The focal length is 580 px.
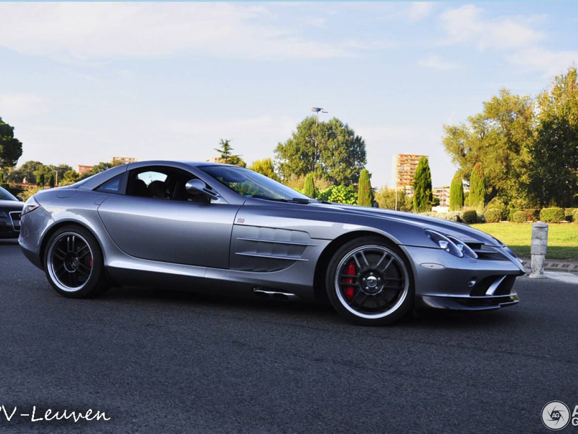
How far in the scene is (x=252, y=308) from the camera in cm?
548

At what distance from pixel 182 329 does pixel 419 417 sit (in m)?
2.31

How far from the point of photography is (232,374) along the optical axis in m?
3.39

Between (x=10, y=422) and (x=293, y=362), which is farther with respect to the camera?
(x=293, y=362)

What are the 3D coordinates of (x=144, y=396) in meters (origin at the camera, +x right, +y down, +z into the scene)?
(-0.75, 0.93, 3.00)

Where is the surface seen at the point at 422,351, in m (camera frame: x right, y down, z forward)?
(0.92, 0.93, 3.97)

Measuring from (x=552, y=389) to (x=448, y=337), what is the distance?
1234 mm

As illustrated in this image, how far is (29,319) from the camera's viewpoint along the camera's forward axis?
15.8 feet

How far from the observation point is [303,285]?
4.82 metres

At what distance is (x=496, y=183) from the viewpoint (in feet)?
176

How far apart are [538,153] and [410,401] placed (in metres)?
37.6

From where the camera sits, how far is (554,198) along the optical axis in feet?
124

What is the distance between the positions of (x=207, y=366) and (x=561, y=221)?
3284cm

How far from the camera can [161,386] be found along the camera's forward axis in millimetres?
3147

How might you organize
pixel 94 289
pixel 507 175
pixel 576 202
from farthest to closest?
pixel 507 175, pixel 576 202, pixel 94 289

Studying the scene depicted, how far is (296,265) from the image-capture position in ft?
15.9

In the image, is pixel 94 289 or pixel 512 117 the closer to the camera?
pixel 94 289

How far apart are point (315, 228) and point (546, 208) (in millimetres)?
31363

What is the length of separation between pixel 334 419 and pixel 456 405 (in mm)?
670

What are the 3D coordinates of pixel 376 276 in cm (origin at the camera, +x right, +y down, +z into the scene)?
(71, 48, 468)

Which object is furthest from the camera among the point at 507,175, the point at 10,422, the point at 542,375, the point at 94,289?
the point at 507,175

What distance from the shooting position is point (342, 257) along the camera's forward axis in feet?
15.6
